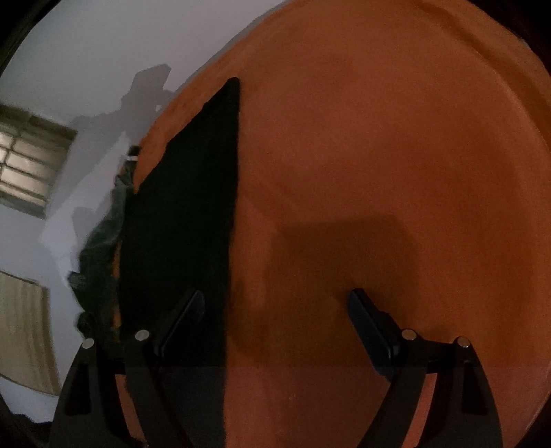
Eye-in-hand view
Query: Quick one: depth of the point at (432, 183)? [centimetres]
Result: approx. 10.0 centimetres
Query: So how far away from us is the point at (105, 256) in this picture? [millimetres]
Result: approx. 567 millimetres
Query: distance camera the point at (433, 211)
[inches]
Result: approx. 3.8 inches
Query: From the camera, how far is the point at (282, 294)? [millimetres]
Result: approx. 150 millimetres
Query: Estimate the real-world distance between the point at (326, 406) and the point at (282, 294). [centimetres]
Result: approx. 9.1 centimetres
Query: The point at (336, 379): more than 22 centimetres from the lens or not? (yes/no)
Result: no
